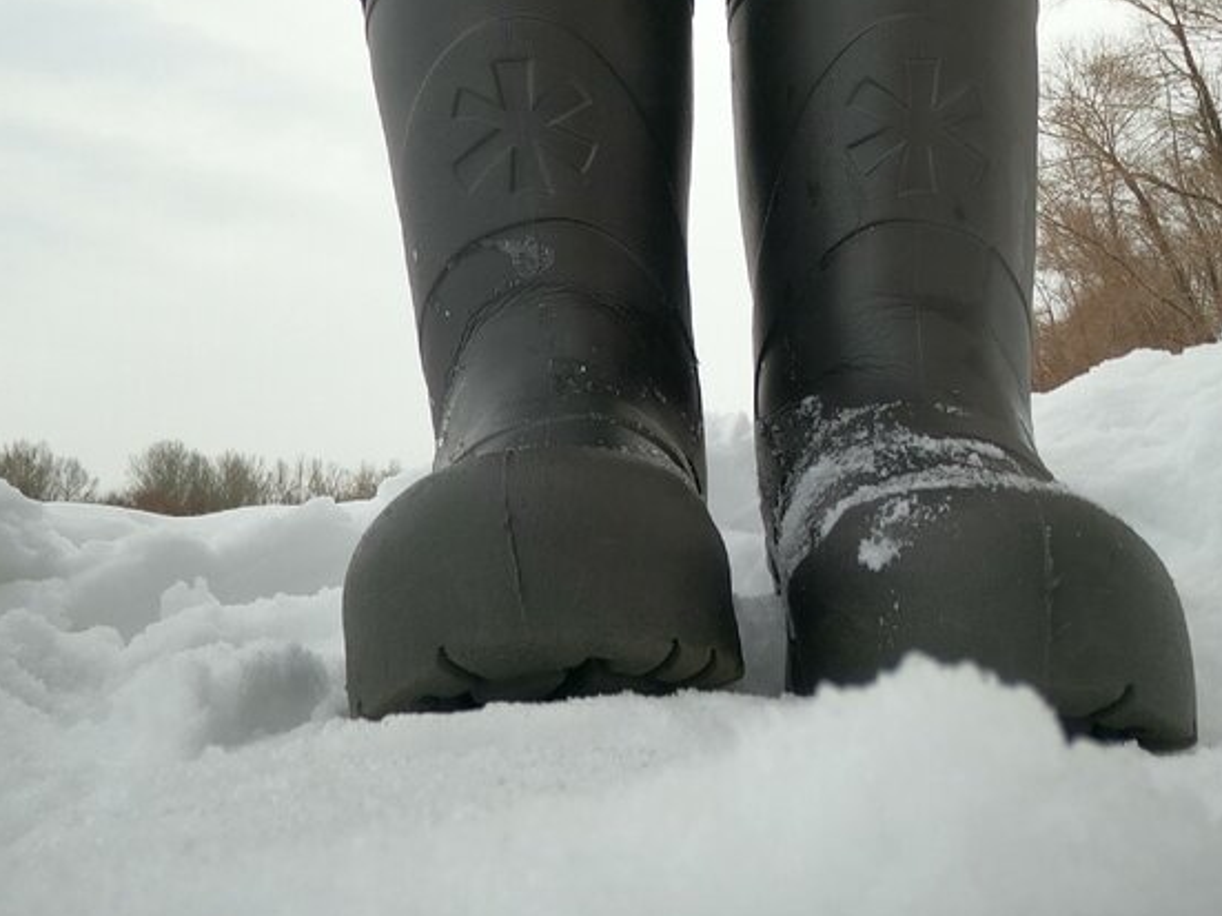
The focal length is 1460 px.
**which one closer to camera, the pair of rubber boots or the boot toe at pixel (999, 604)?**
boot toe

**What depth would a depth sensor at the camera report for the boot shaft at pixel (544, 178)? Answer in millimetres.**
572

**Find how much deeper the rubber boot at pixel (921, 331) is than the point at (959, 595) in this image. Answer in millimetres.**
115

